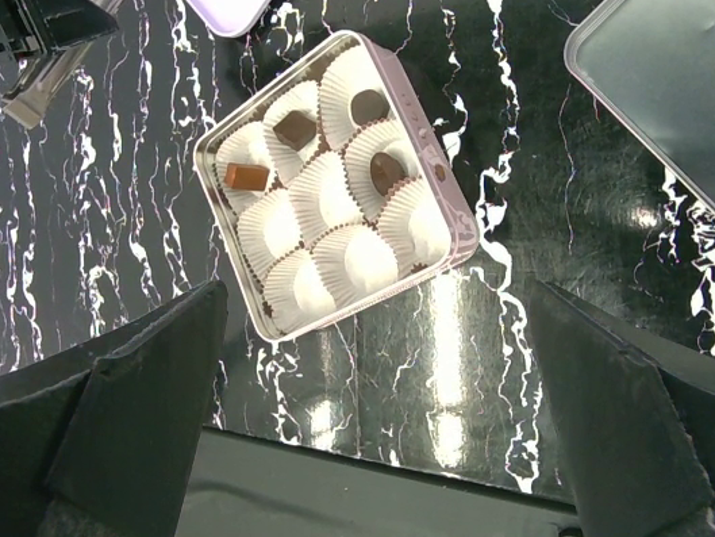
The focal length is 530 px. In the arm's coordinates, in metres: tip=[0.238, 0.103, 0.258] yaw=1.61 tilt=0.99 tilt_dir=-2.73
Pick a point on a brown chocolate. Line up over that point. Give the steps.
Brown chocolate: at (296, 130)
Spot straight below the gripper: (551, 258)
Offset right in the picture ≈ -0.196 m
Offset up in the picture ≈ 0.105 m
Picture right, in the arm's axes = (cos(yaw), sin(yaw)) = (cos(1.61), sin(1.61)) = (-0.039, 0.999)
Picture up, in the arm's axes = (-sin(yaw), cos(yaw)) = (-0.999, -0.039)
Move = offset right × picture right + offset up × picture up = -0.196 × (-0.039, 0.999) + 0.105 × (-0.999, -0.039) = (-0.097, -0.200) m
Goal = tip + move = (0.238, 0.103) + (-0.097, -0.200) = (0.141, -0.097) m
Length of the move = √((-0.097)² + (-0.200)²) = 0.222 m
Already lined up (within 0.02 m)? 0.222 ≥ 0.02, so no
